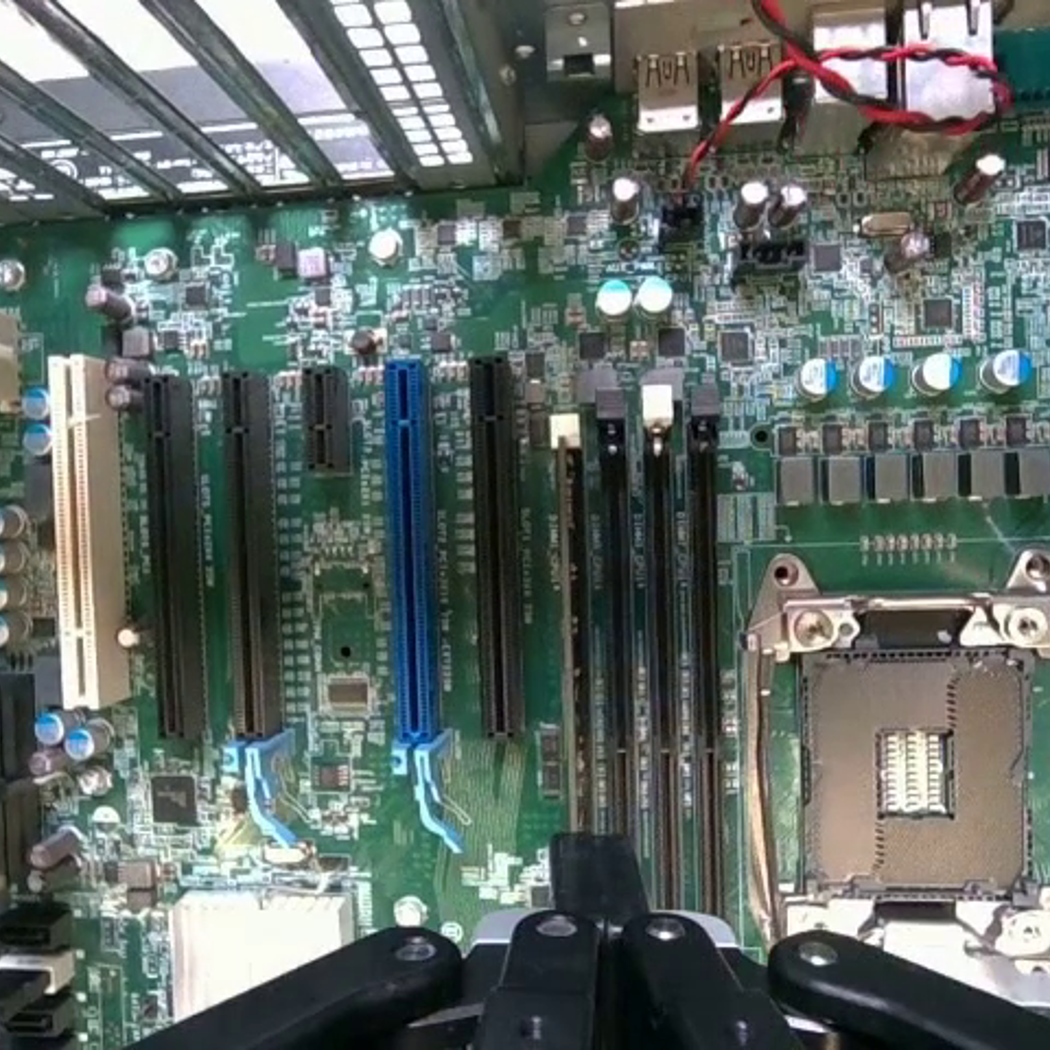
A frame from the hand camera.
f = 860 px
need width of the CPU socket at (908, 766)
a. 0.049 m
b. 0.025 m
a
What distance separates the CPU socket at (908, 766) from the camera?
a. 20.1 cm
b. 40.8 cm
a
